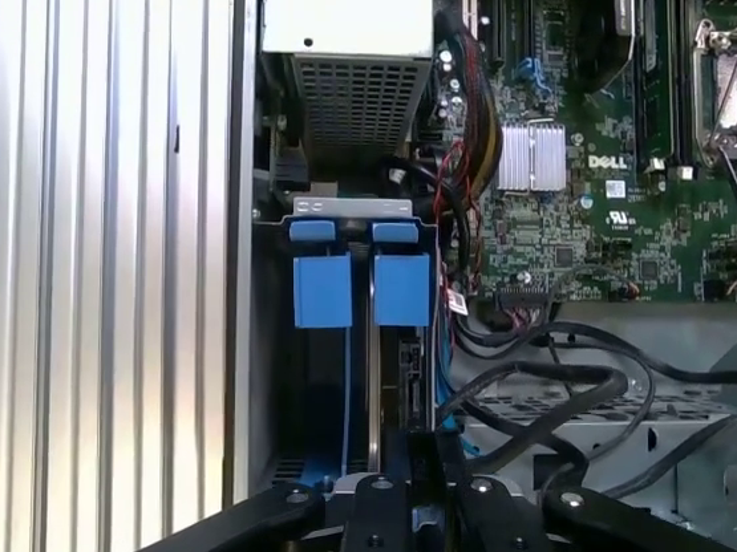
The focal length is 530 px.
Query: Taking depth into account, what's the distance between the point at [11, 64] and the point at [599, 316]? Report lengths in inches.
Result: around 16.5 inches
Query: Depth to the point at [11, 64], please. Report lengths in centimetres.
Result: around 34.4 centimetres
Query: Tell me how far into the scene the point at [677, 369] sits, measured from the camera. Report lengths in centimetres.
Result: around 32.3 centimetres
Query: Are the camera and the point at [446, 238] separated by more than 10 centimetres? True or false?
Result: true
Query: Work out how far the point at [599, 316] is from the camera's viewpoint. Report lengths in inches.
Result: around 13.6 inches
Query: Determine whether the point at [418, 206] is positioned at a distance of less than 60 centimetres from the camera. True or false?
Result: true
